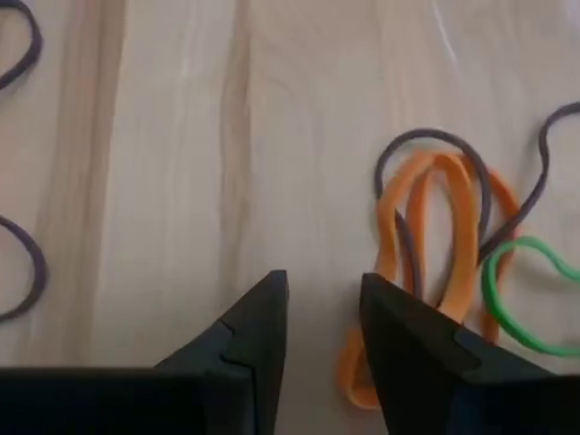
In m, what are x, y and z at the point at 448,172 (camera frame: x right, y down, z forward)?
(0.050, -0.014, 0.122)

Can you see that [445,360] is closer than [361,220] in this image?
Yes

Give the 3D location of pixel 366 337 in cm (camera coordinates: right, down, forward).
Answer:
(1.9, 3.0, 9.8)

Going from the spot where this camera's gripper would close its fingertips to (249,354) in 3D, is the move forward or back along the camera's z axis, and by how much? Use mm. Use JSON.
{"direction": "back", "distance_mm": 47}

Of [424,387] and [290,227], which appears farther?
[290,227]

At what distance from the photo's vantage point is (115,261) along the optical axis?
4.78 inches

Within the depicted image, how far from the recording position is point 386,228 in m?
0.118

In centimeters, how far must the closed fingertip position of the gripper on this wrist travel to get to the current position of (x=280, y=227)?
2.4

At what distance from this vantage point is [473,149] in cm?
12.5

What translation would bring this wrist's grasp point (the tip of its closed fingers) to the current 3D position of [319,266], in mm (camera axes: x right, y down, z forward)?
(-1, -4, 9)

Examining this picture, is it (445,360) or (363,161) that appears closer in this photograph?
(445,360)

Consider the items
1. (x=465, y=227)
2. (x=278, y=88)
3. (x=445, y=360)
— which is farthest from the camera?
(x=278, y=88)

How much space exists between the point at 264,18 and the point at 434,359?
0.132 meters

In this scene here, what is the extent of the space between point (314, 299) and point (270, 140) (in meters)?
0.054

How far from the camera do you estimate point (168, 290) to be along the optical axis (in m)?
0.118

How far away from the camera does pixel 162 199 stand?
0.127 meters

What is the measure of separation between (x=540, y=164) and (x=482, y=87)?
0.106 ft

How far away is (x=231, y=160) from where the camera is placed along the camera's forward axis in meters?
0.130

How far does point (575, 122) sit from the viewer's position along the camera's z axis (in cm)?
12.7

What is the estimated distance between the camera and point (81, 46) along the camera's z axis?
14.7 cm

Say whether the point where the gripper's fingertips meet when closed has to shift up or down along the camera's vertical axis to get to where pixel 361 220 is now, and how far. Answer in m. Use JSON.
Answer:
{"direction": "up", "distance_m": 0.018}

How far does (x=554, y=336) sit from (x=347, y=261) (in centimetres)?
6.0

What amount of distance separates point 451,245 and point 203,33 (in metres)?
0.115

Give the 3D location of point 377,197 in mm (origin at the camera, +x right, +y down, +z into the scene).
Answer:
(27, -6, 122)

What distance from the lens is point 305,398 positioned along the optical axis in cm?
10.7

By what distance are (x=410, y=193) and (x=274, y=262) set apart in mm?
46

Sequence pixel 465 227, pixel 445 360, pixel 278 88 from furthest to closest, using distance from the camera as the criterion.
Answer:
pixel 278 88
pixel 465 227
pixel 445 360
